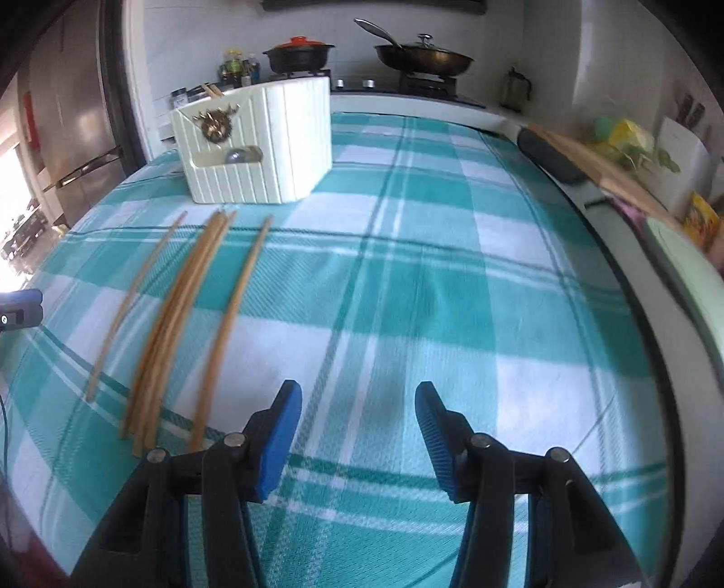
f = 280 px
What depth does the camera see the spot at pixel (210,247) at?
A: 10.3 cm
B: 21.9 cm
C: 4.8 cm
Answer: B
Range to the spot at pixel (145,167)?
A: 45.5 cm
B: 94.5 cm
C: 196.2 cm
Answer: A
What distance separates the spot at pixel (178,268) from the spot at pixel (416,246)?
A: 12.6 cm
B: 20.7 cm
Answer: B
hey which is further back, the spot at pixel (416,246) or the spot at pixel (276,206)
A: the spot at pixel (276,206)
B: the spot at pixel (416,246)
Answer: A
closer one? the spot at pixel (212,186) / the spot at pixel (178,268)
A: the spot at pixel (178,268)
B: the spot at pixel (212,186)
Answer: A
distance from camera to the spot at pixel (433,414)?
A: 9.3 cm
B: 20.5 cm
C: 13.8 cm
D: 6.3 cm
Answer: A
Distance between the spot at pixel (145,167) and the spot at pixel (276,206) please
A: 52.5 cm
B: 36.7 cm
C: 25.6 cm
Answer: A
